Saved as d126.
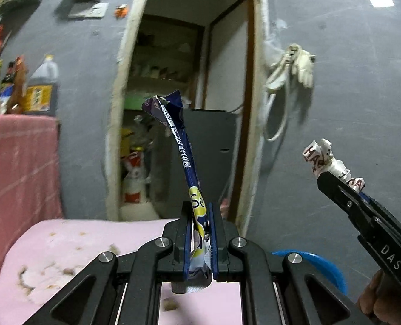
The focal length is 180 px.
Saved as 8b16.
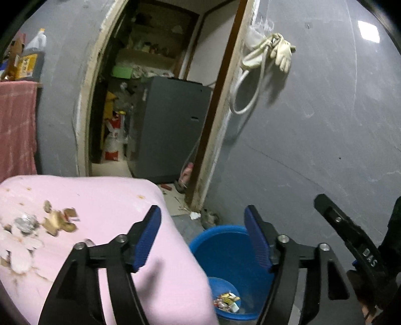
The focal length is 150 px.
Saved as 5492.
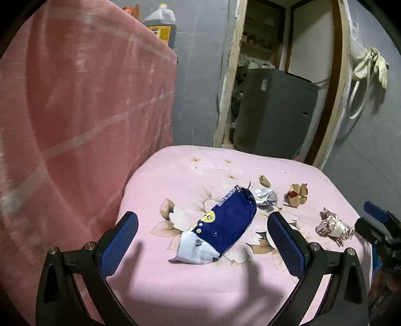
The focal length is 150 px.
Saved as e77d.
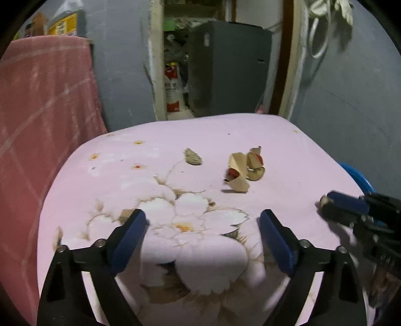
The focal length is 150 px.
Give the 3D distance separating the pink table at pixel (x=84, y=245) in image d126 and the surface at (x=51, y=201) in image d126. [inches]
Roughly 12.8 in
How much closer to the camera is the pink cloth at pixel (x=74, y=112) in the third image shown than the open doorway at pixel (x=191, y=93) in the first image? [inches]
75.9 in
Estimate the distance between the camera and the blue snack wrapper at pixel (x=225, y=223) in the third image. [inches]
Roughly 5.6 in
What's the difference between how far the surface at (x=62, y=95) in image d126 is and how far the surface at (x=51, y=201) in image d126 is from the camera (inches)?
Roughly 3.3 in
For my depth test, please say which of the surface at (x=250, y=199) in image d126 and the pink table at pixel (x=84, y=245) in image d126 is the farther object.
The surface at (x=250, y=199) in image d126
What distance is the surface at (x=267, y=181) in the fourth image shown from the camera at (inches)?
Roughly 6.5 in
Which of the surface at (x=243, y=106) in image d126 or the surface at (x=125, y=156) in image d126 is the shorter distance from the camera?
The surface at (x=243, y=106) in image d126
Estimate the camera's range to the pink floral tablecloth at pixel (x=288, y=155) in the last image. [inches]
Roughly 7.8 in
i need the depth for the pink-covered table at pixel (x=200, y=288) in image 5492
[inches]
Roughly 4.1 in
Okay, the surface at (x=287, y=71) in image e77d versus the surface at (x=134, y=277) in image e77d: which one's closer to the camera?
The surface at (x=134, y=277) in image e77d
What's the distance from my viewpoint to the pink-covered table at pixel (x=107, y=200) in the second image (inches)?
Roughly 9.8 in
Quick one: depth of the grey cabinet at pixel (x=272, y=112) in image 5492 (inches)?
Roughly 38.7 in
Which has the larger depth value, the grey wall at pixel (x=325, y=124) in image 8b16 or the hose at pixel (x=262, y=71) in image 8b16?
The hose
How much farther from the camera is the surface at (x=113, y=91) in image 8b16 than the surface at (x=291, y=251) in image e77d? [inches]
46.4 in
